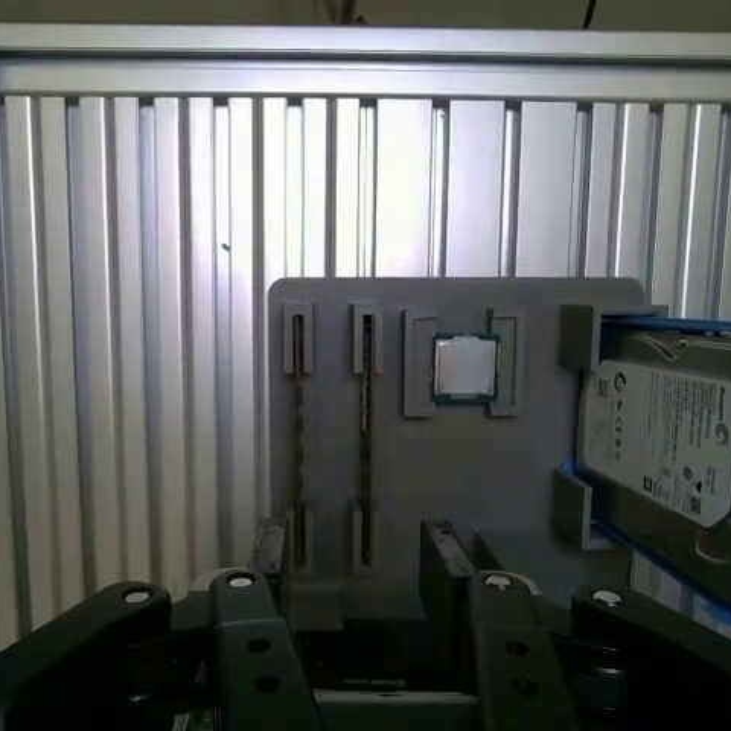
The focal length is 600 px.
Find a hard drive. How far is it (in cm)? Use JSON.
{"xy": [675, 440], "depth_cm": 24.9}
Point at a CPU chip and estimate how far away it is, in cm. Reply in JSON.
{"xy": [465, 367], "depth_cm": 32.1}
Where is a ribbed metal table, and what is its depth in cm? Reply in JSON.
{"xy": [128, 305], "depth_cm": 33.3}
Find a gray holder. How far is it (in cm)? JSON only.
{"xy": [462, 488], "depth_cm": 34.0}
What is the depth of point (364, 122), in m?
0.325
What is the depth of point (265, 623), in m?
0.097
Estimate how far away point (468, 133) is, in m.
0.325
